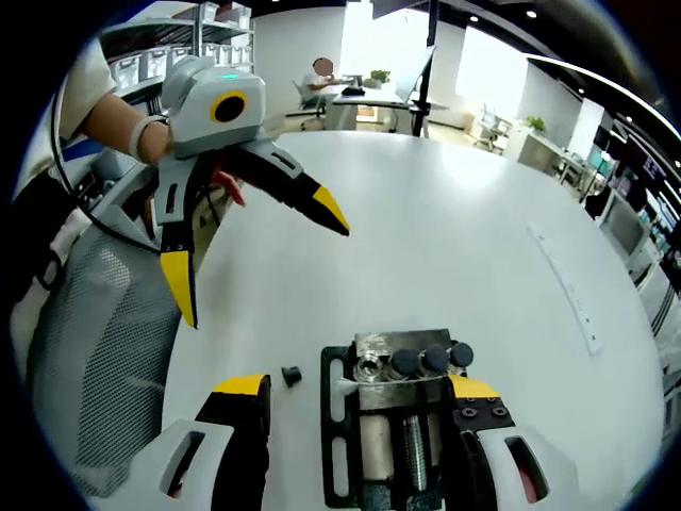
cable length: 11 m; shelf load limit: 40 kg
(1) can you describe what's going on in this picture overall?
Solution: a gripper with yellow-tipped fingers is over a white table, around a metal fixture with a row of small round openings, most of them topped with dark caps. a second, similar gripper is held by someone on the left. behind them is a bright office with shelves, desks, plants and a person sitting down.
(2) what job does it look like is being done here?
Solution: putting stoppers on small vials
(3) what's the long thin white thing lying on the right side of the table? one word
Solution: ruler
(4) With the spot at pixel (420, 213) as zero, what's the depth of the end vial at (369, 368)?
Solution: approx. -20.0 cm
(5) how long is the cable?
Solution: the cable is 11 m long.
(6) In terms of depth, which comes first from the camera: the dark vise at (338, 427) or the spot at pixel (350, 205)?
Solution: the dark vise at (338, 427)
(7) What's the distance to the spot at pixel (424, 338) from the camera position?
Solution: approx. 17.1 cm
